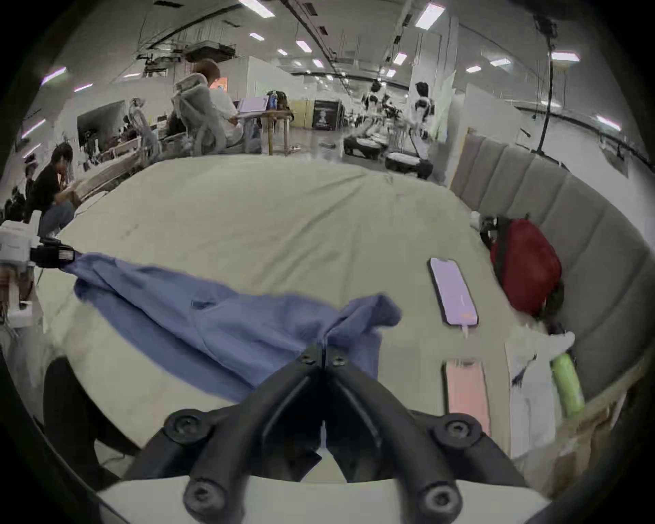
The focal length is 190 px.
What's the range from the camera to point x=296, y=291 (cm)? ~28.8cm
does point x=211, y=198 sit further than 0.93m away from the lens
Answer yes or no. no
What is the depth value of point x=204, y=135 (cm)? ~99.9cm
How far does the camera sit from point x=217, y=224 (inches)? ~15.5in
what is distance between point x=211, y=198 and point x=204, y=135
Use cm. ~101.9cm
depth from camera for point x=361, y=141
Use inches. ~120.8in
